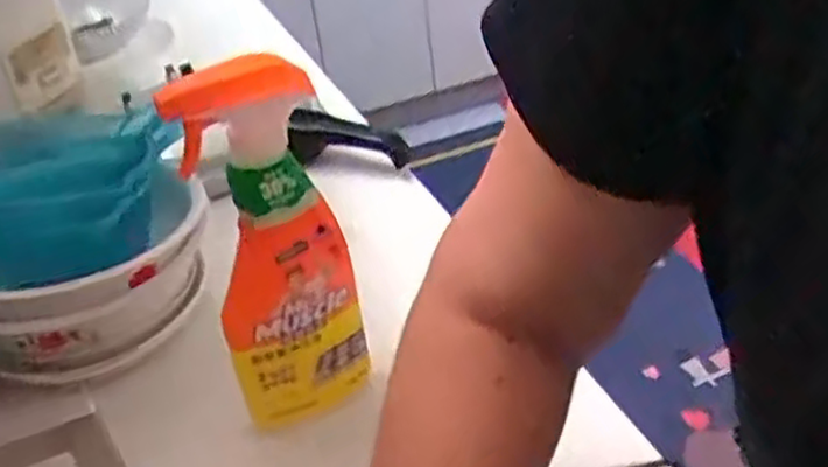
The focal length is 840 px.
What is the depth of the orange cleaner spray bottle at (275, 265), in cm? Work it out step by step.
Endpoints: (223, 61), (327, 409)
Physical size ~ 23.6 cm
Size in the image = sqrt((327 - 223)**2 + (409 - 61)**2) = 363 px
Distance = focal length * physical size / size in the image = 840 * 23.6 / 363 = 54.6 cm
